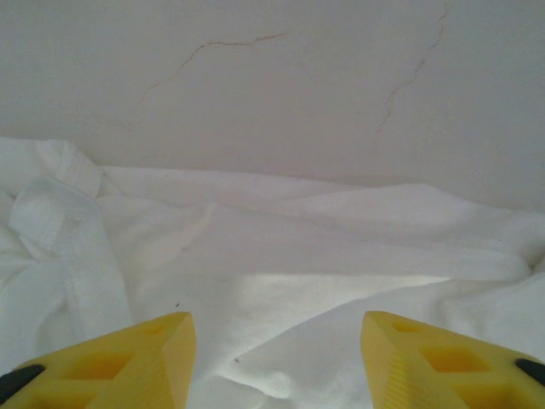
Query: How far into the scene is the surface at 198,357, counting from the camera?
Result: 161mm
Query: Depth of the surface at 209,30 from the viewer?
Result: 263mm
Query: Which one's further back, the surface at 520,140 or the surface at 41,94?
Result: the surface at 520,140
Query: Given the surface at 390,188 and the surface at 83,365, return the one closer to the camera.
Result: the surface at 83,365
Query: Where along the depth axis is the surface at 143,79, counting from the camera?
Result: 244mm
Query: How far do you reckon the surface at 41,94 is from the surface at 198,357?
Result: 207mm
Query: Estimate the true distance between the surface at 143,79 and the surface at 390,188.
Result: 196mm
